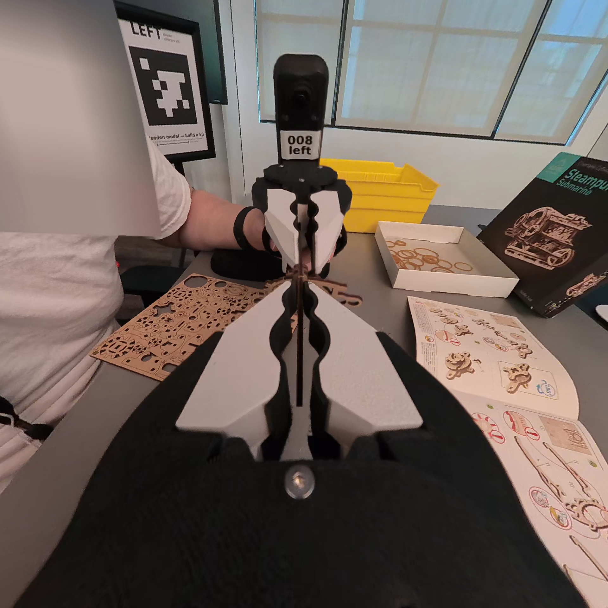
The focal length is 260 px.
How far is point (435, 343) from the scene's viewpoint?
10.67 inches

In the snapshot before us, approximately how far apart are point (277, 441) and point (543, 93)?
3.58 metres

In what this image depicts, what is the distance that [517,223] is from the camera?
39.8cm

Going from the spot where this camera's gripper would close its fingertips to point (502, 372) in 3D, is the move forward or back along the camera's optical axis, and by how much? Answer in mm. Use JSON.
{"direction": "forward", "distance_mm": 96}

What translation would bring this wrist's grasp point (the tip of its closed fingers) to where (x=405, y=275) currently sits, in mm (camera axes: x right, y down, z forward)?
(146, -28, 208)

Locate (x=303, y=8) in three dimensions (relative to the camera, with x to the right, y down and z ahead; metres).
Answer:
(-0.004, -2.368, 2.046)

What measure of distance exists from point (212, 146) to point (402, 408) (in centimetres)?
100.1

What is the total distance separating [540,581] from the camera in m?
0.04

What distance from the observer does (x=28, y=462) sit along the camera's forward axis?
0.594 feet

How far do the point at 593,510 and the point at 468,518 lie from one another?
238 mm

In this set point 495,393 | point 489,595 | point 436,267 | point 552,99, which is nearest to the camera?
point 489,595

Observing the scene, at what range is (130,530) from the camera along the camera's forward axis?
0.04 meters

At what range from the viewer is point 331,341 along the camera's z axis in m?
0.09

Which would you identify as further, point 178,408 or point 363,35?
point 363,35

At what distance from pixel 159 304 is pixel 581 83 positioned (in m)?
3.74

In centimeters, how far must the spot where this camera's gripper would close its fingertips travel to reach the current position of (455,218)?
63.9

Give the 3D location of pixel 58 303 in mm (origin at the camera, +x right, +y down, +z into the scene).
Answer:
(-228, -1, 237)

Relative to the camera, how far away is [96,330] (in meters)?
0.29

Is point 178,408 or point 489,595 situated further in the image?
point 178,408

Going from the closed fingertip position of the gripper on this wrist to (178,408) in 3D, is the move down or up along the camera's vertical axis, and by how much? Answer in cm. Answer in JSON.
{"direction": "down", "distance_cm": 4.1}

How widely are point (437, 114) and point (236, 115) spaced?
1.88 metres

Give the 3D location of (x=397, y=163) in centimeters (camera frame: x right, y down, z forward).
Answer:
(94.7, -142.5, 258.3)

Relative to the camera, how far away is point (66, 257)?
0.24 meters

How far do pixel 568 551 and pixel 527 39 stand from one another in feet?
11.28

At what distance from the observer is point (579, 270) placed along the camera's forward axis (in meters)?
0.30

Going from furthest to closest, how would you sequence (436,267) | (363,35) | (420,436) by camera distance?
(363,35) → (436,267) → (420,436)

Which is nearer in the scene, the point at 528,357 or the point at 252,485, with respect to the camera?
the point at 252,485
